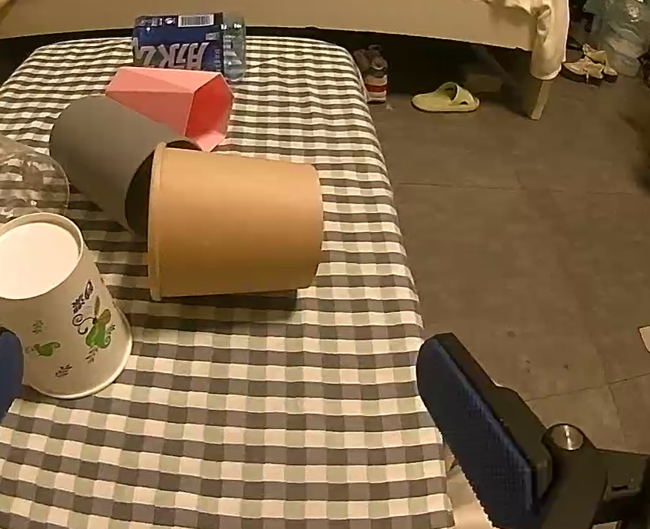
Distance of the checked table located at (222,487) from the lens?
approximately 21.2 cm
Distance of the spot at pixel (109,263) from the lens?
approximately 28.8 cm
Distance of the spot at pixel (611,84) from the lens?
approximately 194.8 cm
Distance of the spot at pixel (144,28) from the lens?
approximately 39.0 cm
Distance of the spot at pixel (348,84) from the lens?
approximately 47.6 cm
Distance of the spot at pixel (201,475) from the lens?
approximately 21.4 cm
